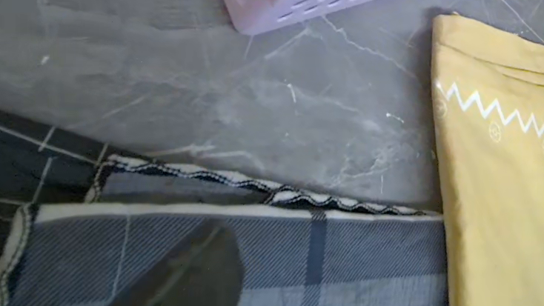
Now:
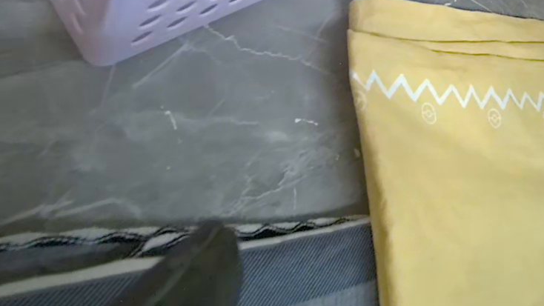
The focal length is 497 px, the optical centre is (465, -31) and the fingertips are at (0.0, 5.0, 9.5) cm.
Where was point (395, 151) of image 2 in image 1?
[468, 160]
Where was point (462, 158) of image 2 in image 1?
[521, 178]
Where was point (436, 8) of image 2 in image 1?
[507, 35]
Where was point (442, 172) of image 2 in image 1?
[505, 188]
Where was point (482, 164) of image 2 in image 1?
[537, 187]
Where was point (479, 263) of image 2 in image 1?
[532, 279]
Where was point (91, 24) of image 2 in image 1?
out of view
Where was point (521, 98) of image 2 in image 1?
out of view
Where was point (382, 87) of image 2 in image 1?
[459, 99]
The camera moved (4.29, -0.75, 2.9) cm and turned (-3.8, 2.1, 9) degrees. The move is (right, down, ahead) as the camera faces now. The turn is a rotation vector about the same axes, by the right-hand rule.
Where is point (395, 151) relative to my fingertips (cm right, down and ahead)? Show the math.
Same point in image 1: (468, 160)
Lens distortion: small
Corrected for the turn = (468, 160) rotated by (3.8, -2.1, -9) degrees = (477, 122)
Parallax in x = 477 - 395 = 82 px
Pixels from centre = 477 - 465 = 12 px
Depth = (focal length * move right - pixels from centre * move ahead) / parallax = (497 * 4.29 - 12 * 2.9) / 82 = (2132.13 - 34.8) / 82 = 2097.33 / 82 = 25.6 cm
Right of the camera ≈ -3.6 cm
Down from the camera ≈ 8.8 cm
From the fingertips = (right, down, depth) - fingertips = (-3.6, 8.8, 25.6) - (0.0, 5.0, 9.5) = (-3.6, 3.8, 16.1) cm
Would the fingertips close on that exact spot? no
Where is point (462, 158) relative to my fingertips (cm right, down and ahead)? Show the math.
Same point in image 1: (521, 178)
Lens distortion: small
Corrected for the turn = (521, 178) rotated by (3.8, -2.1, -9) degrees = (530, 130)
Parallax in x = 530 - 462 = 68 px
Pixels from centre = 530 - 465 = 65 px
Depth = (focal length * move right - pixels from centre * move ahead) / parallax = (497 * 4.29 - 65 * 2.9) / 68 = (2132.13 - 188.5) / 68 = 1943.63 / 68 = 28.6 cm
Right of the camera ≈ -0.2 cm
Down from the camera ≈ 10.1 cm
From the fingertips = (right, down, depth) - fingertips = (-0.2, 10.1, 28.6) - (0.0, 5.0, 9.5) = (-0.2, 5.1, 19.1) cm
Would the fingertips close on that exact spot? no
